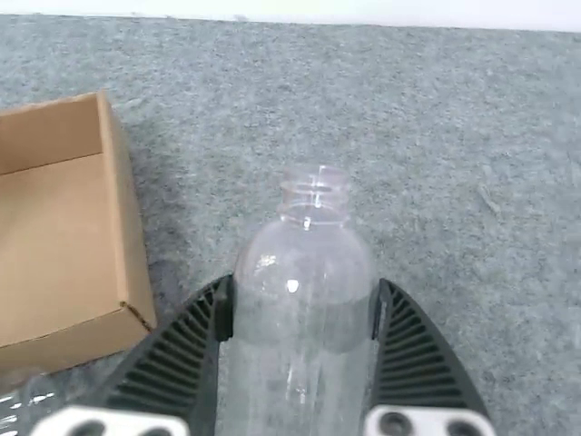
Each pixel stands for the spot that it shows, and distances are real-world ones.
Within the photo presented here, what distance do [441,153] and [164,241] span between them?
199 mm

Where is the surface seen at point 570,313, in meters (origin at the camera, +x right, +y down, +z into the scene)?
(0.159, 0.055, 0.230)

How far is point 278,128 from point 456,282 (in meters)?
0.162

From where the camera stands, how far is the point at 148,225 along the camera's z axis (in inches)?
10.61

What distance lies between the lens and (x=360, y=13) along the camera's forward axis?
0.375m

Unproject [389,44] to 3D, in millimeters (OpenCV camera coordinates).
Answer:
(88, -147, 355)

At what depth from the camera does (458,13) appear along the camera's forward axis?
1.200 ft

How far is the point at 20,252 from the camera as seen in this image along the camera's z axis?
0.268 m

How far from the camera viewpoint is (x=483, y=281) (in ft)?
0.795

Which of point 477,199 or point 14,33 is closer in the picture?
point 477,199

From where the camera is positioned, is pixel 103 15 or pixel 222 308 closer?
pixel 222 308

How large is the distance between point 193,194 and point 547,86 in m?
0.286

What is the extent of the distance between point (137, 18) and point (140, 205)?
218mm

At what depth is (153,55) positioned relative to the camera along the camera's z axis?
1.193 ft

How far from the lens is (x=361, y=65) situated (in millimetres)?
343

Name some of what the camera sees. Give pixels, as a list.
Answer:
- held bottle (303, 263)

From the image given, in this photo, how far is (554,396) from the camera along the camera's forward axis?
20.9 centimetres

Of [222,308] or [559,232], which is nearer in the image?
[222,308]
